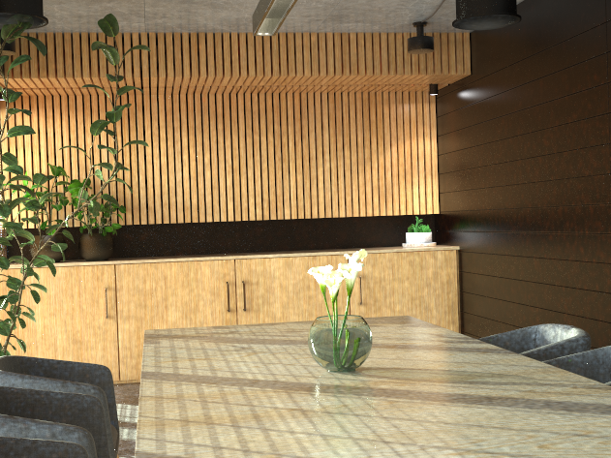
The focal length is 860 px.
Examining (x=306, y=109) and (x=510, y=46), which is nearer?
(x=510, y=46)

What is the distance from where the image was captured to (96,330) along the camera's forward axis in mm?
8767

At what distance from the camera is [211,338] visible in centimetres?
515

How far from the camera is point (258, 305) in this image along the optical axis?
9.06 meters

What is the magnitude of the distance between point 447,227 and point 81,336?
420 cm

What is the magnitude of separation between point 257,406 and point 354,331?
74 centimetres

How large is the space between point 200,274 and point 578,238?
3915 mm

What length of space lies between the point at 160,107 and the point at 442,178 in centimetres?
330

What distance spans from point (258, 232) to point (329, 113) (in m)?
1.59

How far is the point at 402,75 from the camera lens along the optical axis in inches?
346

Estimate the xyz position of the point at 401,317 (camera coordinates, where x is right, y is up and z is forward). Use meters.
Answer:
(0.66, -0.61, 5.91)

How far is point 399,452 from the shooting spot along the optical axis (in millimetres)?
2502

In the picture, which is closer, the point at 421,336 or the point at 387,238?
the point at 421,336

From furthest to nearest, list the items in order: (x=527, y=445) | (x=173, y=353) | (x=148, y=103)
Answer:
1. (x=148, y=103)
2. (x=173, y=353)
3. (x=527, y=445)

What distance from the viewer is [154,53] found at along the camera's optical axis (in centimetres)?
834

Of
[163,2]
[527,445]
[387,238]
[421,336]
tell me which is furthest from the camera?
[387,238]

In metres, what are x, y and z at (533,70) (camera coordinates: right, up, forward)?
(1.98, 1.38, 7.50)

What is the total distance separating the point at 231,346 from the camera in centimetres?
479

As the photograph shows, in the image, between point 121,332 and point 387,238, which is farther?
point 387,238

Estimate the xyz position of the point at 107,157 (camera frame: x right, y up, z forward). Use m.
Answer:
(-2.21, 0.80, 9.58)

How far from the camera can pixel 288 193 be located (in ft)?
31.9

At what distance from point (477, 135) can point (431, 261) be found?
1496mm

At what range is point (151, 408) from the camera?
3229 millimetres
